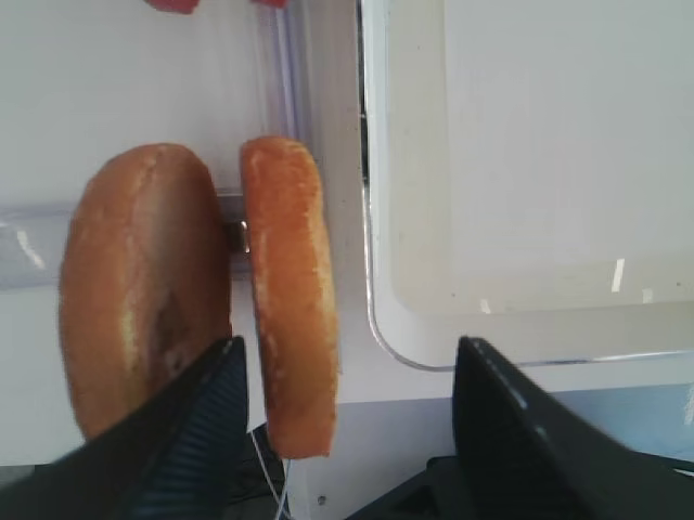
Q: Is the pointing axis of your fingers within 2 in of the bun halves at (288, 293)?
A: yes
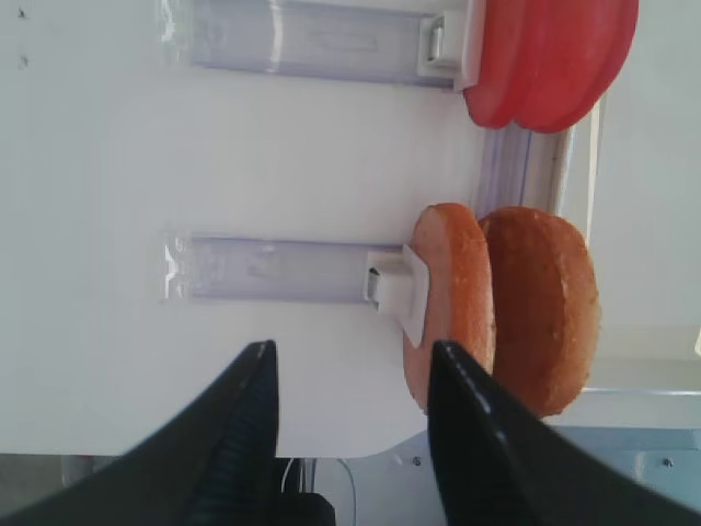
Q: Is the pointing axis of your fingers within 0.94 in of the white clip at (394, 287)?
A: no
